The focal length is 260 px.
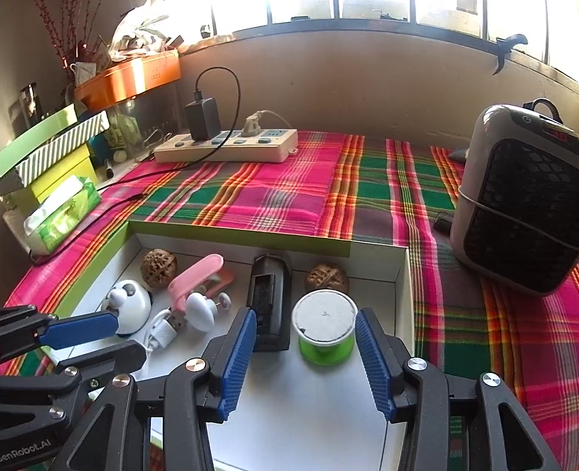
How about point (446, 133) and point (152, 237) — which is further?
point (446, 133)

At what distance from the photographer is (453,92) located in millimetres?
347

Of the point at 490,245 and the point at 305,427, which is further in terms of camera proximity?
the point at 490,245

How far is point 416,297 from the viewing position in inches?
6.52

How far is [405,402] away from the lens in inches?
2.29

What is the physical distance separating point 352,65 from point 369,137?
14.9 cm

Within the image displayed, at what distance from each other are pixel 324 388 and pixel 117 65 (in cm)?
58.8

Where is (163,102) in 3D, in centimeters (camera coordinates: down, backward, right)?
(-31.3, -50.5, -29.9)

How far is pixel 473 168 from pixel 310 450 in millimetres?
199

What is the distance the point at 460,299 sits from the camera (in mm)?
157

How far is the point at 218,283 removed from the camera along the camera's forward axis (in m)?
0.179

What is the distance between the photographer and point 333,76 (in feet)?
1.392

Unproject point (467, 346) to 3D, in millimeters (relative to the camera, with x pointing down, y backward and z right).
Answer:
(71, -129, 115)

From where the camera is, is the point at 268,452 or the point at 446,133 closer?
the point at 268,452

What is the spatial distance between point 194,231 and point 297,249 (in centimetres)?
8.3

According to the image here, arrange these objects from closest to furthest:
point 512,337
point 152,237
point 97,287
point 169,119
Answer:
point 512,337 < point 97,287 < point 152,237 < point 169,119

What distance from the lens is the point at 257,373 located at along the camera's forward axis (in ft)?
0.449

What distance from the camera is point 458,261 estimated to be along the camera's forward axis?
0.600 feet

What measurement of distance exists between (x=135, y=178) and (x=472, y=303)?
1.589 feet

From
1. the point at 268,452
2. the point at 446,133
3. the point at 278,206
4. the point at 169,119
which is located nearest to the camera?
the point at 268,452

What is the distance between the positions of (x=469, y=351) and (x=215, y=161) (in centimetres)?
39.2

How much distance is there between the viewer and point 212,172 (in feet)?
1.149

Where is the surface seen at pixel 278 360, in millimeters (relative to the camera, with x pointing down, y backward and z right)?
(74, -142, -7)
